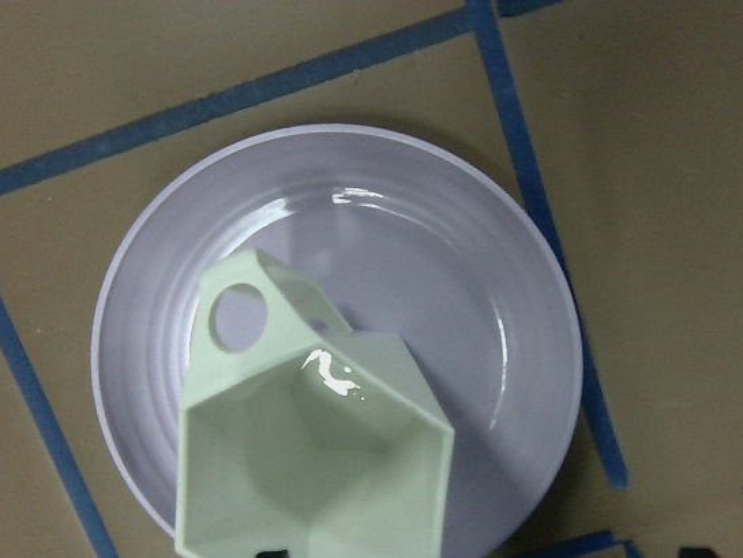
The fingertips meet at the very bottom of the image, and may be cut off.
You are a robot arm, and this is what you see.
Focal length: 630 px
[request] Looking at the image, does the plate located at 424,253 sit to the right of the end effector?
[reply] No.
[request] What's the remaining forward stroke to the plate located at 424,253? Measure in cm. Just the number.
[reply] 11.7
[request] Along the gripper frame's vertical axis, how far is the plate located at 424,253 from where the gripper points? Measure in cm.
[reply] up 7.8
